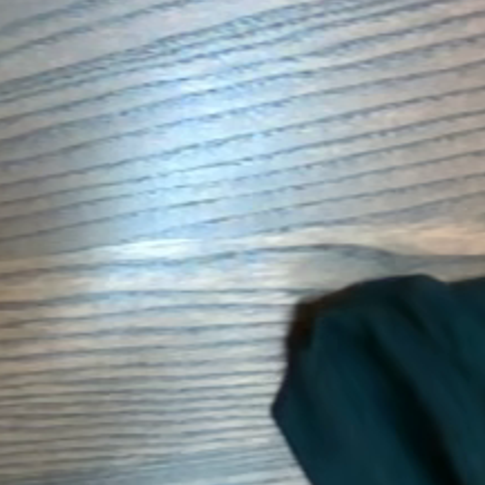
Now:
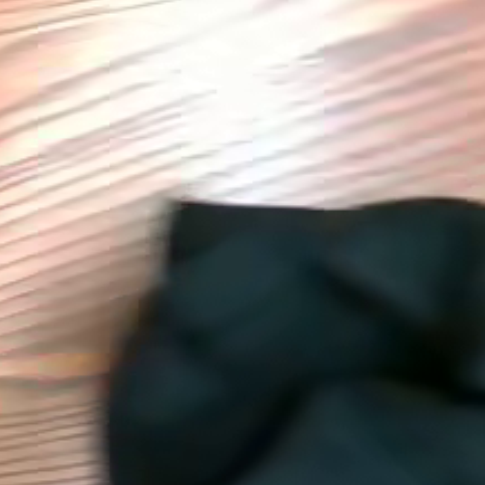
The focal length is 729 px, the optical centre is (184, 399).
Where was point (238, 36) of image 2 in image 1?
out of view
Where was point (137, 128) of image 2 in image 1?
out of view
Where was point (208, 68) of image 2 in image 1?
out of view
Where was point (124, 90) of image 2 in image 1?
out of view
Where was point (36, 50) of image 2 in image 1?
out of view
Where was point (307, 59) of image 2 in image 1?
out of view
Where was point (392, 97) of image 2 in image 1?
out of view
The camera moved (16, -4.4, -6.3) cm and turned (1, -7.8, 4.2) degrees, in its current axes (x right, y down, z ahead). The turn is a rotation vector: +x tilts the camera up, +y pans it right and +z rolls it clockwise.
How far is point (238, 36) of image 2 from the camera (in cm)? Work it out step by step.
Match in image 1: out of view, so can't triangulate
Depth ≈ 27.6 cm
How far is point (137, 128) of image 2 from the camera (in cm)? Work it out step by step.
Match in image 1: out of view, so can't triangulate
Depth ≈ 28.1 cm
